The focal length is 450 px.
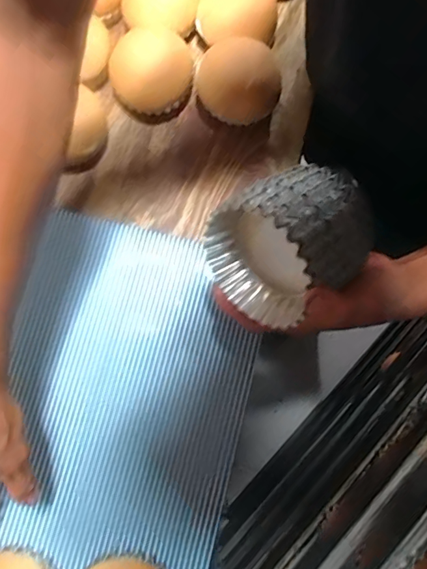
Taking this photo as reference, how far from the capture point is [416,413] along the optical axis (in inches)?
23.66

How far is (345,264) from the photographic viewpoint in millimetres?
326

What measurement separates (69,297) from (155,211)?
0.134 m

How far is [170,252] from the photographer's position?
0.477 m

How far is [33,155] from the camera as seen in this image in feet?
0.905

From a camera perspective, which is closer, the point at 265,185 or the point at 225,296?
the point at 265,185

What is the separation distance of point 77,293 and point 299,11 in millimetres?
433

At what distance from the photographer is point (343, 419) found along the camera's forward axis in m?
0.837

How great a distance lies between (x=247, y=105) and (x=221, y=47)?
7.9 cm

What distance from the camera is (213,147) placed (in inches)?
20.49

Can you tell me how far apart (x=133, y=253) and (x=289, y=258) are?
0.195m

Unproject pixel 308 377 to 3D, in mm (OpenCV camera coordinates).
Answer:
(239, 232, 1134)

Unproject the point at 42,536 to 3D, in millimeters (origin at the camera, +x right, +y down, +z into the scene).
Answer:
(-153, 226, 406)

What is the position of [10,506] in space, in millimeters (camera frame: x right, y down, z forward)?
(-187, 205, 418)

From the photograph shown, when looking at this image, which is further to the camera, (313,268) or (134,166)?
(134,166)

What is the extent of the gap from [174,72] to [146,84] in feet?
0.135

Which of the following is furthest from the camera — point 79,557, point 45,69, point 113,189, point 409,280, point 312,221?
point 113,189

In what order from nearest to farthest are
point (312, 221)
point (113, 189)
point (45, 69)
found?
point (45, 69)
point (312, 221)
point (113, 189)

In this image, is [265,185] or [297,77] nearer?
[265,185]

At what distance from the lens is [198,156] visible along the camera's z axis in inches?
20.40

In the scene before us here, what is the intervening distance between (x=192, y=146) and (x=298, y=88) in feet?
0.470

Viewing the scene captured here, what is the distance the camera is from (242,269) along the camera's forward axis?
0.378 meters

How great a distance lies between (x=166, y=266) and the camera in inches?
18.66
